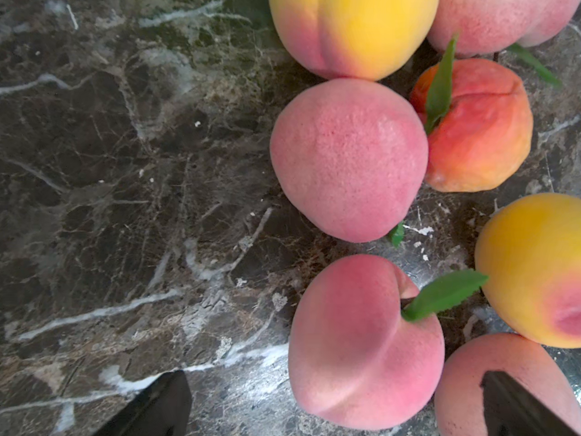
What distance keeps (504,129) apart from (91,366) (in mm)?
244

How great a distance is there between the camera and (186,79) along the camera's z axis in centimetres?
18.6

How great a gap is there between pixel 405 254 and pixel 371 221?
0.253 ft

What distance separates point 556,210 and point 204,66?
210 millimetres

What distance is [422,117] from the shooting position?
15.8 cm

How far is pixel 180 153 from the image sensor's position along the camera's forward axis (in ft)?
0.61

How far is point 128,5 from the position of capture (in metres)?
0.18

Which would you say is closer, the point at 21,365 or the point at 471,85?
the point at 471,85

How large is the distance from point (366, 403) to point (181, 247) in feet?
0.41

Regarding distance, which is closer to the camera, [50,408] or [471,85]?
[471,85]

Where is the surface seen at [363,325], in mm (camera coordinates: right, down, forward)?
(31, 42, 124)

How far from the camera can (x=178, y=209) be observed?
0.614 feet

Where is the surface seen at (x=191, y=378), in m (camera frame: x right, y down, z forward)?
(-0.056, 0.087, 0.190)

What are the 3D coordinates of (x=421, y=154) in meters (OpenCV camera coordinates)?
(0.059, -0.027, 0.130)

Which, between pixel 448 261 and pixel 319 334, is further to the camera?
pixel 448 261

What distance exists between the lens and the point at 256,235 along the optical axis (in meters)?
0.19

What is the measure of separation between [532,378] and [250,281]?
0.16 meters

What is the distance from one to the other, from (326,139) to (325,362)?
86mm

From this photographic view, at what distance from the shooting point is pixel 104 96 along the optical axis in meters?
0.18

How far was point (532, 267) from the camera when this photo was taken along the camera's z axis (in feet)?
0.47

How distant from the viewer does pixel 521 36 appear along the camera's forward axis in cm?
14.6
